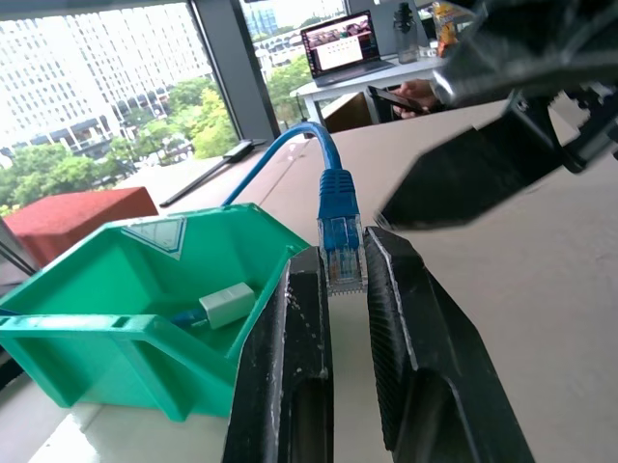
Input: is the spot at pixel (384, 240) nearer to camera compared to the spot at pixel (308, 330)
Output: no
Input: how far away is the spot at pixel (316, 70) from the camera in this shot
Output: 116.8 centimeters
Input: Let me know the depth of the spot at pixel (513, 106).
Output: 13.4 centimeters
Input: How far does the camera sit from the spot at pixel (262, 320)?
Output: 7.0 centimeters
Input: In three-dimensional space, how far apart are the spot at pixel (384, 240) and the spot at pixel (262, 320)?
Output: 3.7 centimeters
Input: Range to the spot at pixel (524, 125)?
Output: 13.2 centimeters
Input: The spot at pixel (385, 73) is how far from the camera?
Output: 101.8 centimeters
